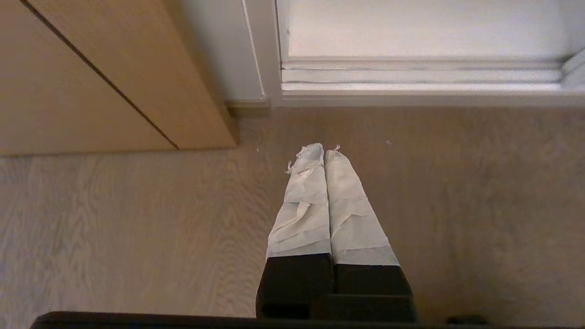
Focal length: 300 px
Prompt: Between the point at (x=125, y=60) and the point at (x=217, y=92), which is at greater depth?
Response: point at (x=217, y=92)

Prompt: Assess if the point at (x=188, y=62) is at a larger distance from the camera than the point at (x=489, y=20). True or false?
Response: False

Prompt: Not the pixel distance, the real one: how far is the point at (x=188, y=62) from the point at (x=194, y=47), in cm? Round it. Number only.
Response: 2

Prompt: What's the front-to-back distance from the point at (x=194, y=47) to the point at (x=538, y=241), relative to the camera, in cm? Round it. Number only.
Response: 27

Prompt: Range to the point at (x=83, y=212), in cm? Round it. Number only.
Response: 67

Prompt: Can you measure the point at (x=125, y=60) to the point at (x=83, y=212), in cm? Round it. Number only.
Response: 44

Prompt: What distance is there between the point at (x=538, y=241) and the point at (x=489, y=20), in cm? Round it. Number only.
Response: 58

